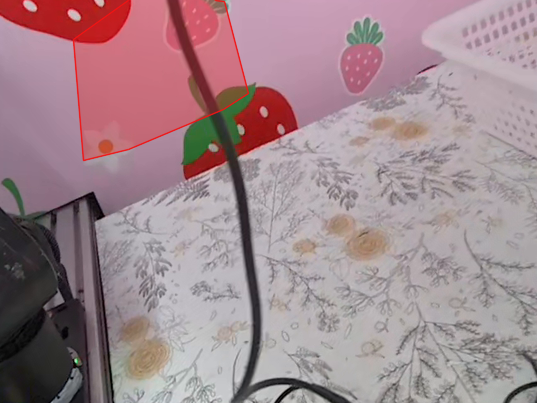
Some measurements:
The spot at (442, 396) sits thirty-five centimetres from the camera.
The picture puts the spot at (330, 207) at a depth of fifty-four centimetres.
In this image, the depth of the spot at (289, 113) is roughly seventy-six centimetres.
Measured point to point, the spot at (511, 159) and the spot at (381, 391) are twenty-six centimetres apart.
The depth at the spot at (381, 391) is thirty-seven centimetres.
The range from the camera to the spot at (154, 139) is seventy-one centimetres.
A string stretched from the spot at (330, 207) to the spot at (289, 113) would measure twenty-five centimetres.
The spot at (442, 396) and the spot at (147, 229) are thirty-six centimetres apart.
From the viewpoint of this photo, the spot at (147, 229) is sixty-one centimetres away.
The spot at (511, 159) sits fifty-two centimetres from the camera.
